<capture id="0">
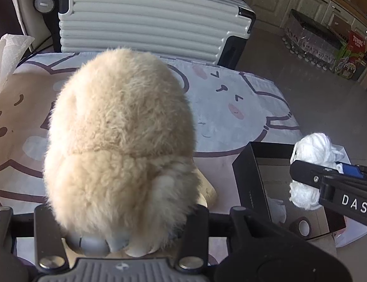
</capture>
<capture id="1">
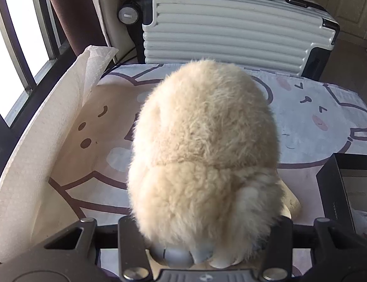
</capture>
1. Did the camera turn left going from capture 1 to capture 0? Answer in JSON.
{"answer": "no"}
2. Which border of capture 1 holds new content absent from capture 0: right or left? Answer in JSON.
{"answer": "left"}
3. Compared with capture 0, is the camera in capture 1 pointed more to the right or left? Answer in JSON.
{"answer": "left"}
